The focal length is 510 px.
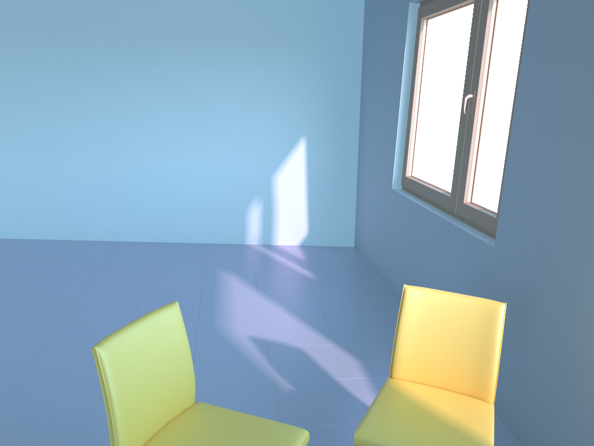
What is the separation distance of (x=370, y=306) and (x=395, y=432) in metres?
1.92

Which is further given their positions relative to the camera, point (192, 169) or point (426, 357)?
point (192, 169)

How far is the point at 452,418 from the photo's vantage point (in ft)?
5.30

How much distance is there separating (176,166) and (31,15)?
166 cm

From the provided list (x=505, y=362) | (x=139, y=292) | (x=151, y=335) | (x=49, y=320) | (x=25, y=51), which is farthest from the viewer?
(x=25, y=51)

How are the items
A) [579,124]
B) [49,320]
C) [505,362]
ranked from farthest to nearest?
[49,320], [505,362], [579,124]

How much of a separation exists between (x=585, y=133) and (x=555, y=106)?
21 cm

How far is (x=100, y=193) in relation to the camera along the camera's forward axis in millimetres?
4479

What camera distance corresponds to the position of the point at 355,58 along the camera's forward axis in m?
4.60

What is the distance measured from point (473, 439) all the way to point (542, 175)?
1.04 m

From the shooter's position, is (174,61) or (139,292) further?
(174,61)

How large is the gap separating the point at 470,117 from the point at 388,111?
1214 millimetres

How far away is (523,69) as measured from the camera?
2.12 m

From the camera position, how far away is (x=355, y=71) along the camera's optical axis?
15.1 ft

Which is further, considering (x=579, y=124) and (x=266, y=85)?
(x=266, y=85)

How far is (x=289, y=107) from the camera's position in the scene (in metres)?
4.56

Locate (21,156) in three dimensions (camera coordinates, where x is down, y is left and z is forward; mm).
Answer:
(-562, 2329, 4353)

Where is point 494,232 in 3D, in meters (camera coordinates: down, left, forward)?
(0.05, -0.93, 2.43)

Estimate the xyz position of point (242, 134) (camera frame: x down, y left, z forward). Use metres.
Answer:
(-0.78, 0.48, 4.53)

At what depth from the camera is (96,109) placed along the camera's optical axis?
4339mm

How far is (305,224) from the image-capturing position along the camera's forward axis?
4.70 metres

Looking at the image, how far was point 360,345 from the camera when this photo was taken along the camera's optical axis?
9.41 feet

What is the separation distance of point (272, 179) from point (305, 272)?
1.02 metres
